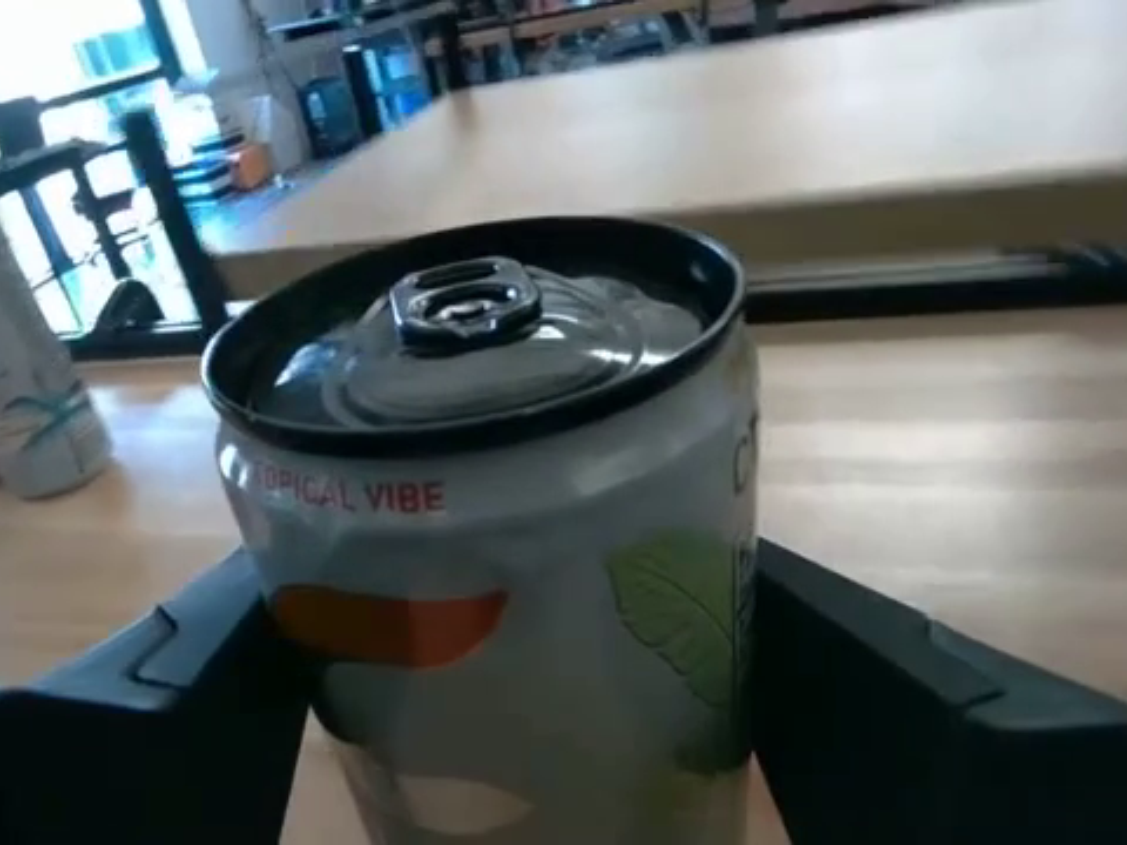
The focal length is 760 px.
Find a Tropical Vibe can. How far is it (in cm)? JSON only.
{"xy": [482, 491], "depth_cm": 6.4}
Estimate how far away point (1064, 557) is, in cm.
23.6
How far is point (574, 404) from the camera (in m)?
0.06
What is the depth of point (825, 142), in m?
0.15
